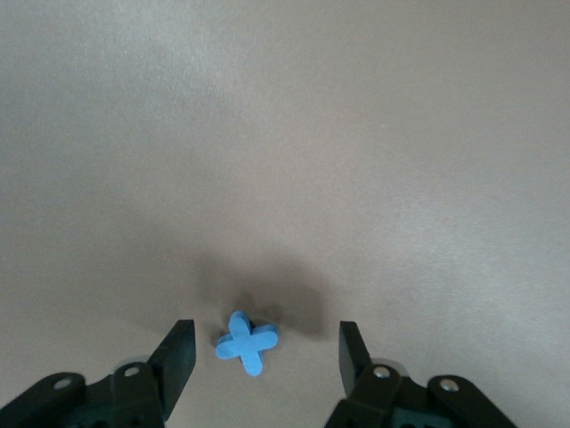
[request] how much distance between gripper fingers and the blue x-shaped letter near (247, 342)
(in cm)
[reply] 1.1 centimeters
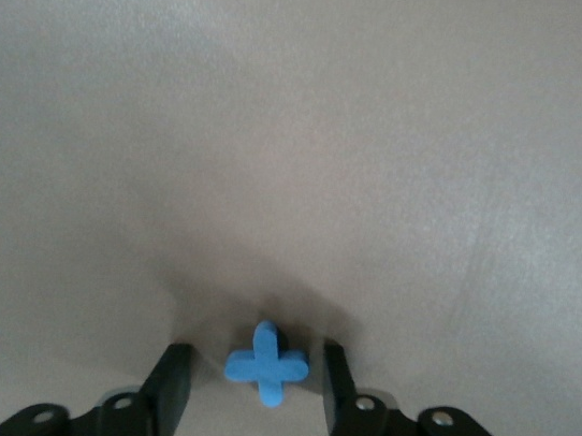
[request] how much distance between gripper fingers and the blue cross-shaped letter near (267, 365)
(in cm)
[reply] 2.3 centimeters
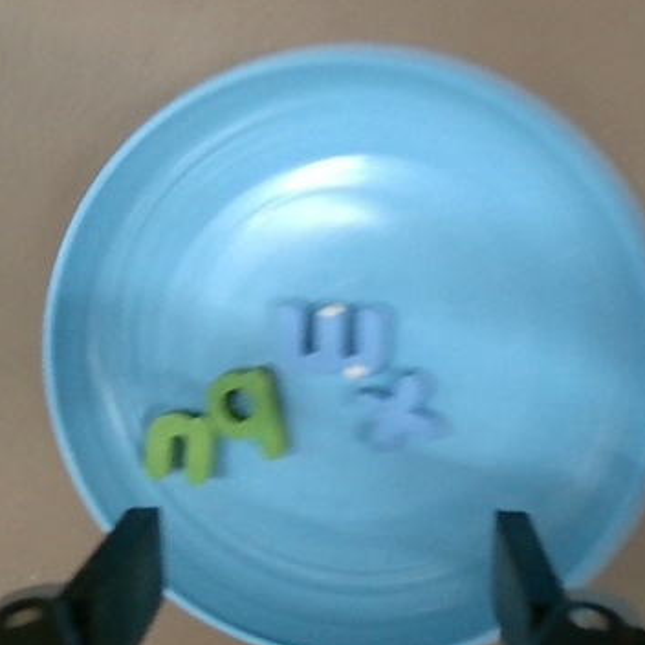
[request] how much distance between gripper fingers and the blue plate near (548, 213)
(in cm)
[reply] 12.5 centimeters
